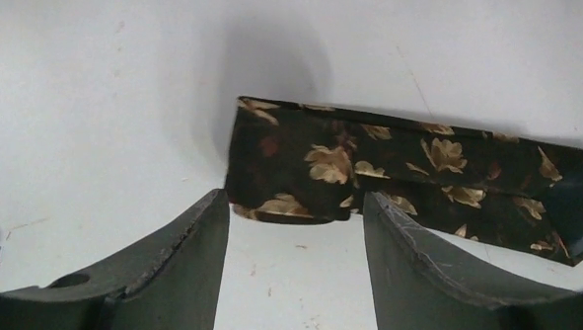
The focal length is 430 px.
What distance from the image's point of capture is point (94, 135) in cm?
28.1

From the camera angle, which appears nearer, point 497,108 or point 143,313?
point 143,313

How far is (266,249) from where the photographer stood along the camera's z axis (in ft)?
0.946

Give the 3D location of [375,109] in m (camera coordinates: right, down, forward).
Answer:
(0.057, -0.038, 0.286)

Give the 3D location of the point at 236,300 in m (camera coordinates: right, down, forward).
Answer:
(-0.037, 0.091, 0.289)

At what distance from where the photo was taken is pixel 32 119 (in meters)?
0.279

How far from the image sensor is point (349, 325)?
11.53 inches

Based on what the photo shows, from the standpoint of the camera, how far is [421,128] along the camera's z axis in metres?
0.280

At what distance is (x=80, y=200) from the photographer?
28.3 centimetres

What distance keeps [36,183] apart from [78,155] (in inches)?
1.28

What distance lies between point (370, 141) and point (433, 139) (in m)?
0.042

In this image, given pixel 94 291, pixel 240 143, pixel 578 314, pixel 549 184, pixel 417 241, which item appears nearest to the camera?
pixel 578 314

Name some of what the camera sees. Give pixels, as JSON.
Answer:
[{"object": "tie", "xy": [409, 169]}]

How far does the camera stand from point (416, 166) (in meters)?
0.278

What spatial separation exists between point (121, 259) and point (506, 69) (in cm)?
28.5

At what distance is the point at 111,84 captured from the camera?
28.0 cm

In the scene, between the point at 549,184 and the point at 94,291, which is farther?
the point at 549,184

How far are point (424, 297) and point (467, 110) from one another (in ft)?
0.788
